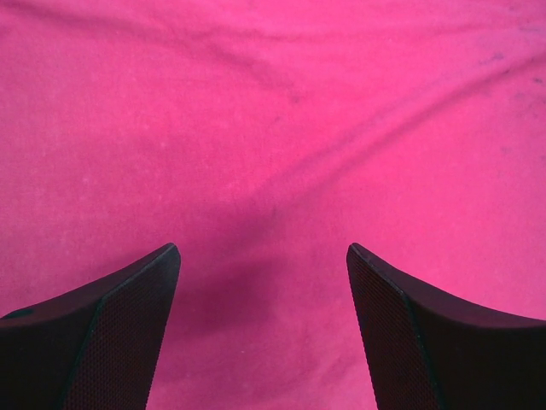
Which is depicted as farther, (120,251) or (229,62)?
(229,62)

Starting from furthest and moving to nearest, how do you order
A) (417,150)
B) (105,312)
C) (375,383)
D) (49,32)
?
(417,150) → (49,32) → (375,383) → (105,312)

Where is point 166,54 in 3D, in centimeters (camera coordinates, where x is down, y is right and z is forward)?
(-8.4, -5.9, 18.1)

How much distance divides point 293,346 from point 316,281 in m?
0.039

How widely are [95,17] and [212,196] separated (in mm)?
110

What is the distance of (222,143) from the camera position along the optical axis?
0.612ft

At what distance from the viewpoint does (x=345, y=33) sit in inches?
8.46

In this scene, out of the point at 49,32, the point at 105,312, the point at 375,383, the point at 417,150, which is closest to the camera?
the point at 105,312

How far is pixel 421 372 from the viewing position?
2.93 inches

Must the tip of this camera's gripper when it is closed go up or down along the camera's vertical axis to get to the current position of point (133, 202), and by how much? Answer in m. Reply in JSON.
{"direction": "up", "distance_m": 0.022}

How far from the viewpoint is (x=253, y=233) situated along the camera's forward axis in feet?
0.616

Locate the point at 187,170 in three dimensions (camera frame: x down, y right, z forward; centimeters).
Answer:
(-2.1, -4.7, 18.0)

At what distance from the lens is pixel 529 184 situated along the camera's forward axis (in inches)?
9.91

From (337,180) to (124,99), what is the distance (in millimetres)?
127

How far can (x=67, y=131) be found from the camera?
0.540ft

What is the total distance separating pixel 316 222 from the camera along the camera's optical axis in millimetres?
200

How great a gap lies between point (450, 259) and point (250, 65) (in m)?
0.181

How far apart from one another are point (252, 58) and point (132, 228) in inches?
4.62

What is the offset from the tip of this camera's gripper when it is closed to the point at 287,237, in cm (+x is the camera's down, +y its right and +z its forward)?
(-0.2, 1.4, 4.4)

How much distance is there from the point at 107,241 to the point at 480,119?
0.261 metres

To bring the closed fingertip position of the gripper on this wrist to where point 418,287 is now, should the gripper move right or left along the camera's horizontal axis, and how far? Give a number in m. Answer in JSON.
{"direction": "right", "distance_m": 0.046}

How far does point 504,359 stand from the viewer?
0.049 metres

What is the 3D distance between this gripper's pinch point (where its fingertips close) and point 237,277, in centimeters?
4.2

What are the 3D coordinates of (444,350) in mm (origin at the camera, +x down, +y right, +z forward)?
(28, 33, 65)

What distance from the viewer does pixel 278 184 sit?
194 mm

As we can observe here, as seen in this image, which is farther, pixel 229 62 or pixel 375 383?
pixel 229 62
